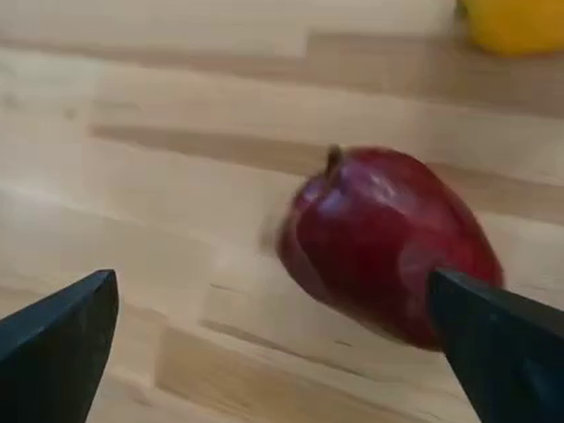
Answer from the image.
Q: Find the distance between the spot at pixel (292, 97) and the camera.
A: Looks like 8.6 in.
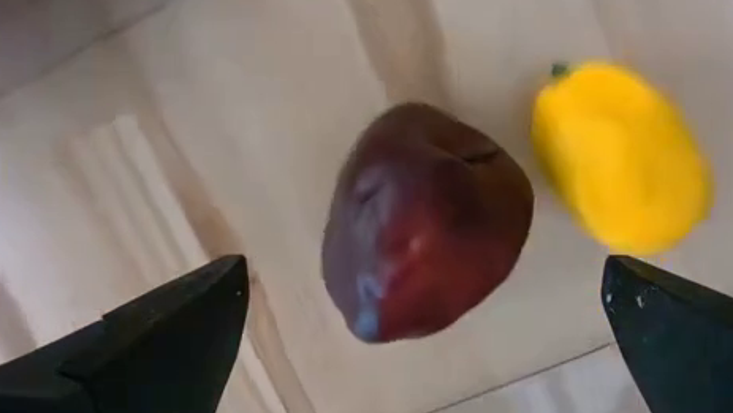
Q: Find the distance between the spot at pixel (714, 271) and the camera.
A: Looks like 8.0 in.
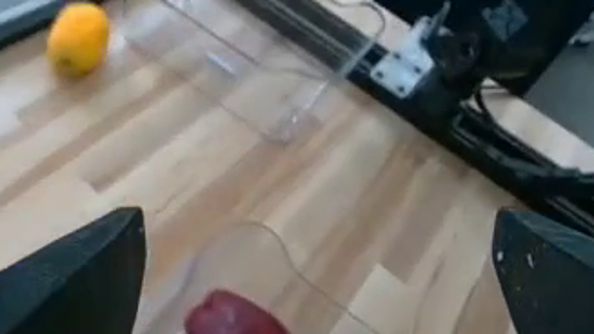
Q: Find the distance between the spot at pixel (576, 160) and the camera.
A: Looks like 29.9 in.
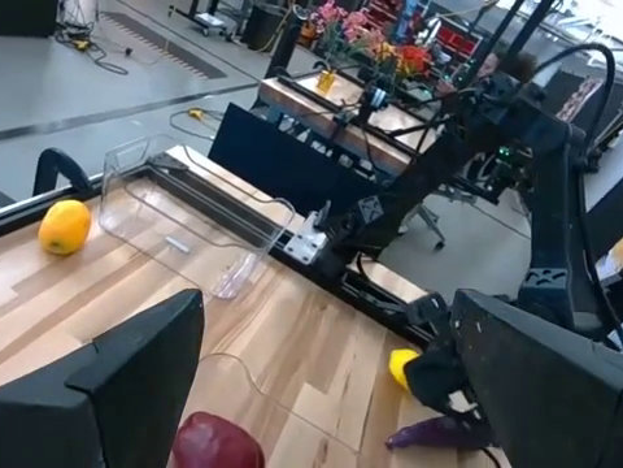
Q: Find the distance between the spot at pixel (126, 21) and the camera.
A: Looks like 168.1 in.
